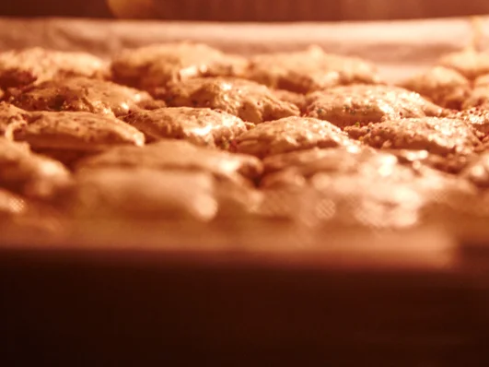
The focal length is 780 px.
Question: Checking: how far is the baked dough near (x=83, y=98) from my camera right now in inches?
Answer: 14.0 inches

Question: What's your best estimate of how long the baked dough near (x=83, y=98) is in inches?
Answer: 2.8 inches

